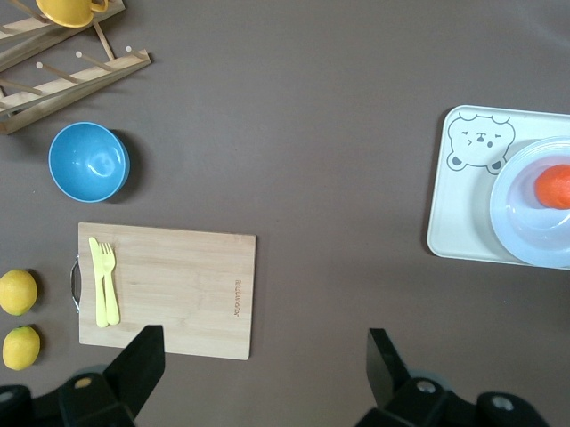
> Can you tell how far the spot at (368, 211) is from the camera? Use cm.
Roughly 62.0 cm
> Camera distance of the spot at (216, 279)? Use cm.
Roughly 63.2 cm
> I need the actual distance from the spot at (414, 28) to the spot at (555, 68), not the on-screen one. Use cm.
Roughly 24.8 cm
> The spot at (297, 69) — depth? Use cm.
Roughly 59.7 cm
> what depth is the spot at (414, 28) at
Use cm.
Roughly 58.2 cm
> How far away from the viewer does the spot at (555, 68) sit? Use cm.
Roughly 58.1 cm
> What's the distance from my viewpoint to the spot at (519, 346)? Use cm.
Roughly 63.4 cm
